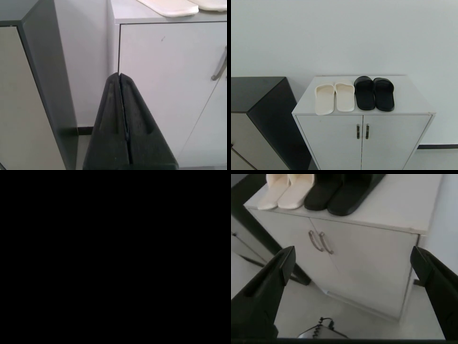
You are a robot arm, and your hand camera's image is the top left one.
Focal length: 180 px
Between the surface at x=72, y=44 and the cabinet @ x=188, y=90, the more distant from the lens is the surface at x=72, y=44.
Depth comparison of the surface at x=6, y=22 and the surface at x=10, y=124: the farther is the surface at x=10, y=124.
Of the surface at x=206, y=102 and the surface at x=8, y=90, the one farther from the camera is the surface at x=206, y=102.
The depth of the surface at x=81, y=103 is 33.9 in.
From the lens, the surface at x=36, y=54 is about 16.3 in away.
